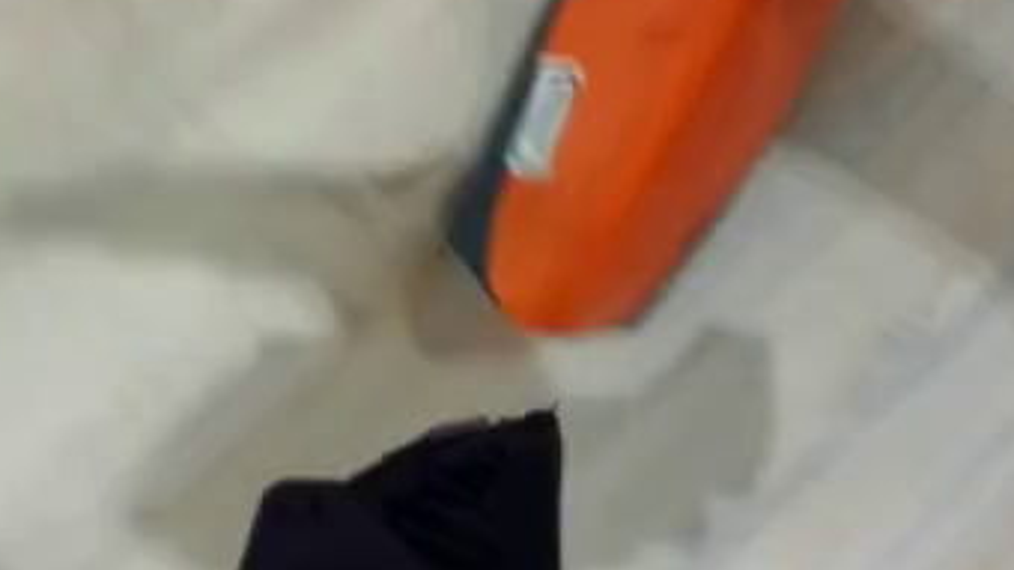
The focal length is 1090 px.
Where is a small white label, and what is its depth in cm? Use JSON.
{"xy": [562, 79], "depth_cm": 34.3}
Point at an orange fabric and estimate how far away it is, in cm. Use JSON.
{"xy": [702, 1], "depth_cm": 30.6}
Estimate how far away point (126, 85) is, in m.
0.36
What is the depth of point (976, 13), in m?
0.43
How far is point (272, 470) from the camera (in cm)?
37.6
